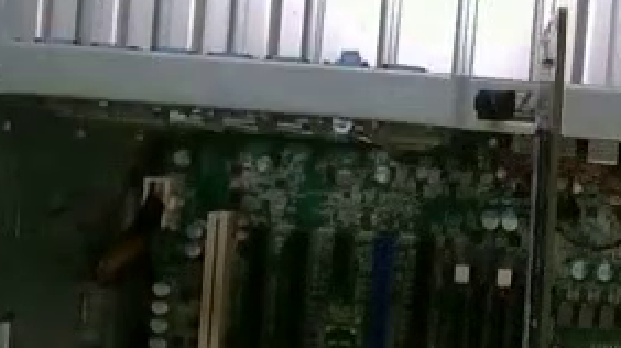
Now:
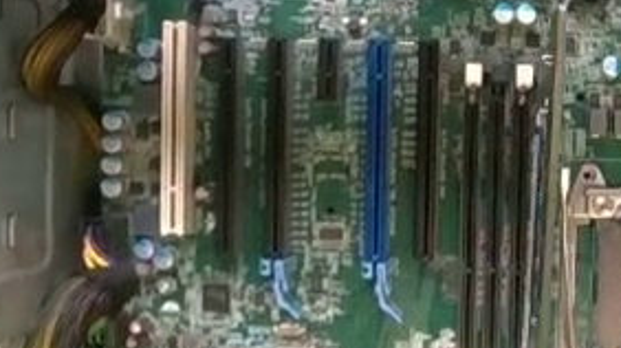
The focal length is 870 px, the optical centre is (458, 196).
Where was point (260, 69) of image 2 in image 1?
[286, 250]
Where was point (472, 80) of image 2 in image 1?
[460, 278]
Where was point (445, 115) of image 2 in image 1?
[438, 298]
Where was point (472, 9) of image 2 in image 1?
[465, 212]
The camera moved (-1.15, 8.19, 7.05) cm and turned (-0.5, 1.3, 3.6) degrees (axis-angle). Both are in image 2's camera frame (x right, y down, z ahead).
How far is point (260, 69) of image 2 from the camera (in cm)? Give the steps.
Same point in image 1: (286, 250)
Lens distortion: small
Corrected for the turn = (286, 250) rotated by (0.5, -1.3, -3.6) degrees = (269, 254)
Shift in y = 254 - 69 = 185 px
Pixels from centre = 254 - 196 = 58 px
Depth = (focal length * move down - pixels from centre * move ahead) / shift = (870 * 8.19 - 58 * 7.05) / 185 = (7125.3 - 408.9) / 185 = 6716.4 / 185 = 36.3 cm
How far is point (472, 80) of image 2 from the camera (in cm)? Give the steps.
Same point in image 1: (460, 278)
Lens distortion: small
Corrected for the turn = (460, 278) rotated by (0.5, -1.3, -3.6) degrees = (445, 271)
Shift in y = 271 - 80 = 191 px
Pixels from centre = 271 - 196 = 75 px
Depth = (focal length * move down - pixels from centre * move ahead) / shift = (870 * 8.19 - 75 * 7.05) / 191 = (7125.3 - 528.75) / 191 = 6596.55 / 191 = 34.5 cm
